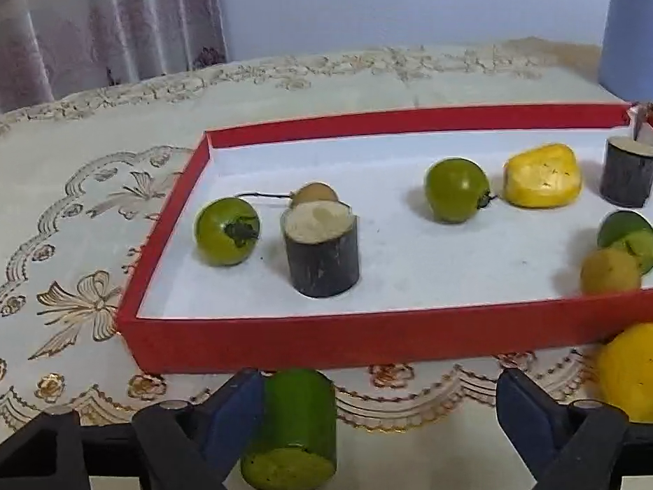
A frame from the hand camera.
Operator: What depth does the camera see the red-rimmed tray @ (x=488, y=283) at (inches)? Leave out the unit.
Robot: 9.8
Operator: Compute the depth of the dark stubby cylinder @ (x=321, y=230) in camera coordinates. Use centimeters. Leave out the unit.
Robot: 22.9
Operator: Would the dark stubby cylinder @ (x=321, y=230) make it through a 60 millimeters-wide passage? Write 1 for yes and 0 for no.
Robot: 1
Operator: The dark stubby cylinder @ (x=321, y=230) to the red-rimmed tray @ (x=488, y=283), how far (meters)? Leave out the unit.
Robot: 0.084
